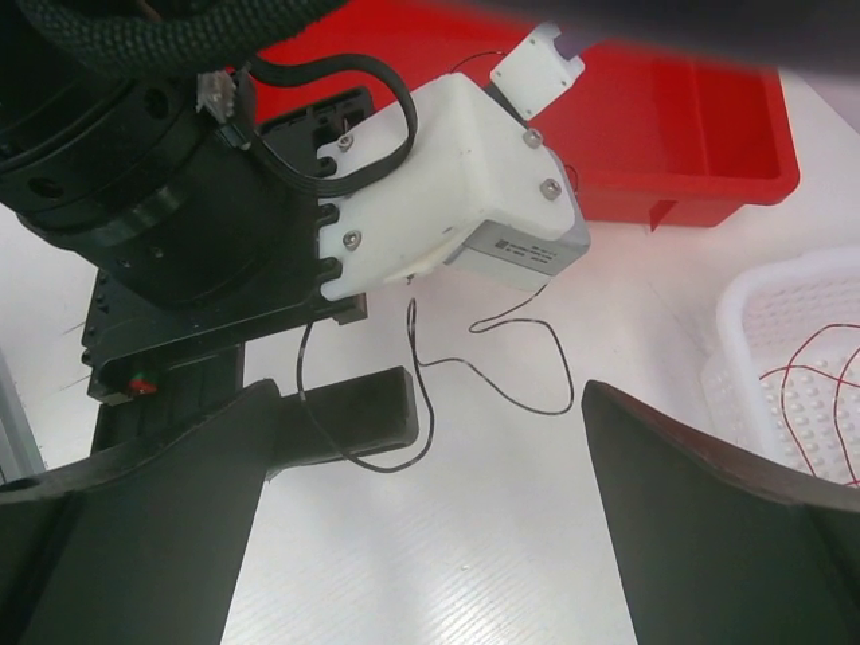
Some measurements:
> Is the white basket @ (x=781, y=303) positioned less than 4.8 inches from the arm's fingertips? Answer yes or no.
No.
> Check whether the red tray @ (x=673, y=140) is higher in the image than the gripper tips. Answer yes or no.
Yes.
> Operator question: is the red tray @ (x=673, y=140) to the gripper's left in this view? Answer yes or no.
No.
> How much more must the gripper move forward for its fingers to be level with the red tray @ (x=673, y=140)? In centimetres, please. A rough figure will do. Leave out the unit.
33
